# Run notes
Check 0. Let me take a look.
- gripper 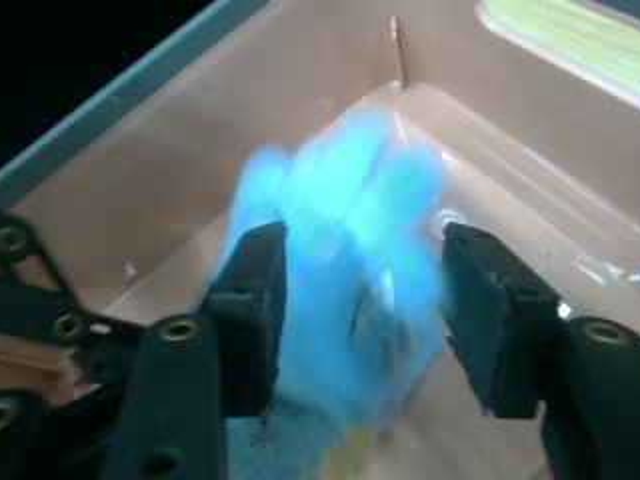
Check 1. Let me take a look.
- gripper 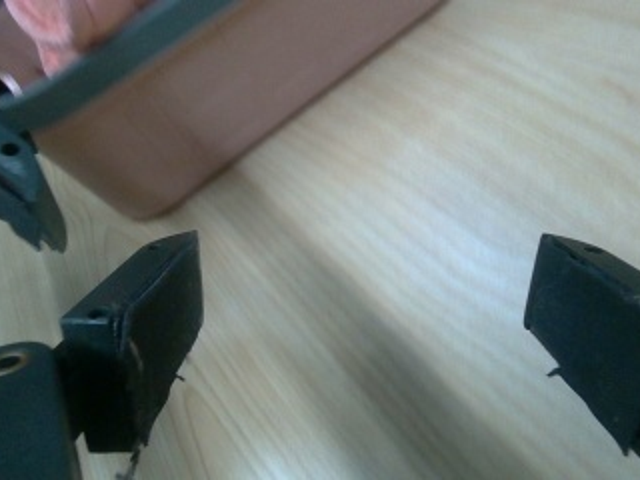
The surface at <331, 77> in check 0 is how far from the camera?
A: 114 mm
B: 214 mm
B
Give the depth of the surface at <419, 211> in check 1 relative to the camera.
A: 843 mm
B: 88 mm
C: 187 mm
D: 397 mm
C
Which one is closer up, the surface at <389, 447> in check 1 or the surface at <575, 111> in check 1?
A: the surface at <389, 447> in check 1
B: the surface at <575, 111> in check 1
A
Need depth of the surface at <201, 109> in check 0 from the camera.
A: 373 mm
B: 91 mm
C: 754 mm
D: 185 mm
D
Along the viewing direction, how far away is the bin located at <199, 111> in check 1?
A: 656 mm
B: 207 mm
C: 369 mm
B
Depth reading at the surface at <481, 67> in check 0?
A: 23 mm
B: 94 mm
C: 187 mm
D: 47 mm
C
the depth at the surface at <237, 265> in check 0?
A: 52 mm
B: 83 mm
B
